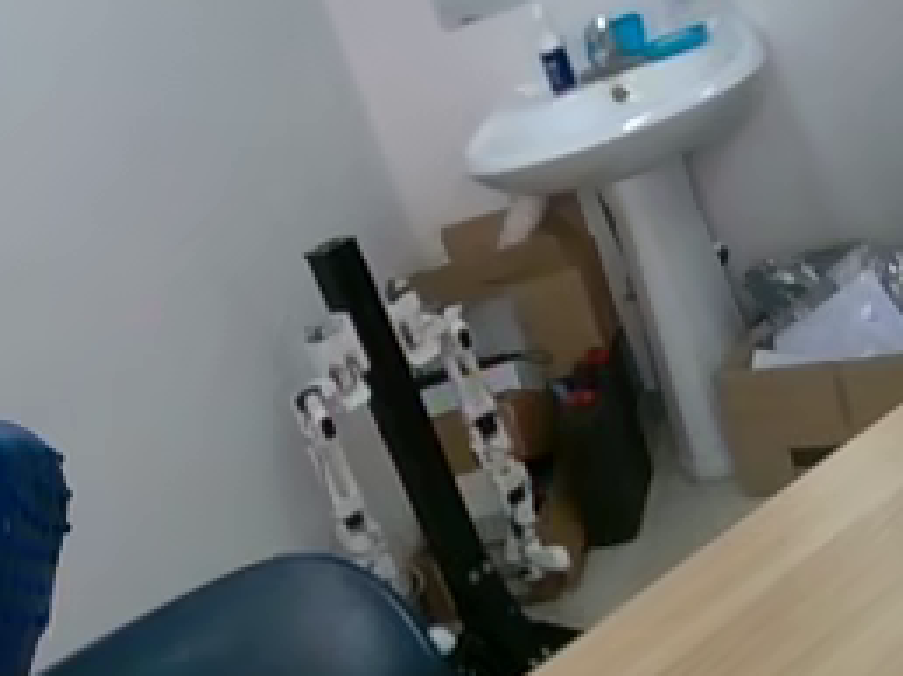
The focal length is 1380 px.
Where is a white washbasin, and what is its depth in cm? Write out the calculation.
Location: (614, 131)
Edges: (479, 178), (764, 61)
Apparent span = sqrt((764 - 479)^2 + (178 - 61)^2) = 308 px
Actual span ≈ 50.2 cm
Depth = focal length * actual span / apparent span = 1380 * 50.2 / 308 = 224.9 cm
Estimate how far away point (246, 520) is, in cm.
196.6
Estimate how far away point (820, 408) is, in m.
2.330
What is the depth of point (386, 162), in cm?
270.0
